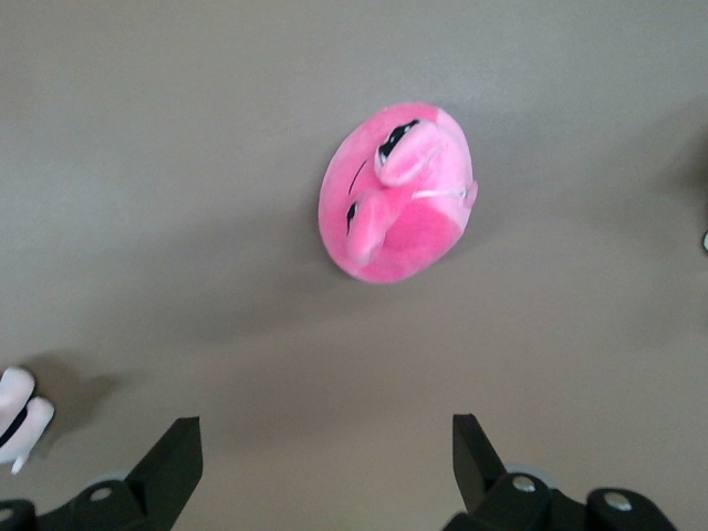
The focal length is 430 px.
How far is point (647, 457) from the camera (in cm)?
60.0
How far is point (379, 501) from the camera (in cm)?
63.5
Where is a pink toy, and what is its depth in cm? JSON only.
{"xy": [399, 187], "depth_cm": 36.2}
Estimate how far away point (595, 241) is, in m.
0.524
